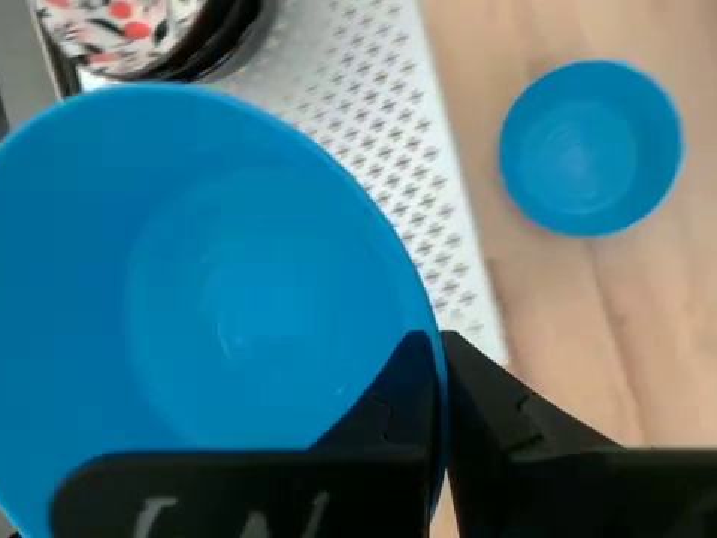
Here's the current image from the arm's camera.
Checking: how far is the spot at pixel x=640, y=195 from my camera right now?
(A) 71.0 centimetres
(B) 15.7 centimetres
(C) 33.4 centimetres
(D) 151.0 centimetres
(C) 33.4 centimetres
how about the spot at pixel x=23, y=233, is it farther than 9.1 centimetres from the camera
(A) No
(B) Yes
(B) Yes
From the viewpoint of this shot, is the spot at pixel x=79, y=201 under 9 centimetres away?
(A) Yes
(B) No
(B) No
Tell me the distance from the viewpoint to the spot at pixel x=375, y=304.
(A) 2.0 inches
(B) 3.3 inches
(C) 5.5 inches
(C) 5.5 inches
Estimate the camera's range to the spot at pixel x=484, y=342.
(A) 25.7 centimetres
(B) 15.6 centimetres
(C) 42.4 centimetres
(A) 25.7 centimetres
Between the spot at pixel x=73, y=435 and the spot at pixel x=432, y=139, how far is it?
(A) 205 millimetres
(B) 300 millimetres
(A) 205 millimetres
